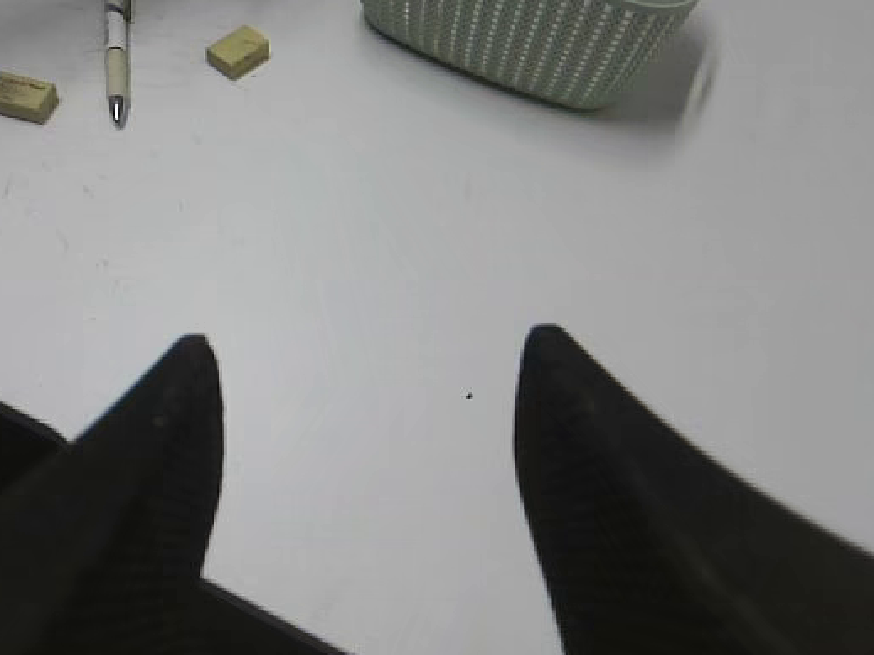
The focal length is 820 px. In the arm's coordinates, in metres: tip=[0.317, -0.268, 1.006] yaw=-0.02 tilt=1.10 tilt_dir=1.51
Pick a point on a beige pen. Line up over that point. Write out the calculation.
Beige pen: at (118, 42)
Going straight down, the gripper lands: below the picture
Gap right in the picture: about -0.124 m
Gap up in the picture: about 0.324 m
Picture right, in the arm's axes = (cos(yaw), sin(yaw)) = (cos(-0.02), sin(-0.02)) = (1.000, -0.020)
Picture up, in the arm's axes = (-sin(yaw), cos(yaw)) = (0.020, 1.000)
Move = gap right * picture right + gap up * picture up = -0.124 * (1.000, -0.020) + 0.324 * (0.020, 1.000) = (-0.118, 0.326) m
New position = tip + move = (0.317, -0.268) + (-0.118, 0.326) = (0.199, 0.058) m
Length of the move = sqrt((-0.118)^2 + 0.326^2) = 0.347 m
Lined up before moving (within 0.02 m)? 0.347 >= 0.02, so no
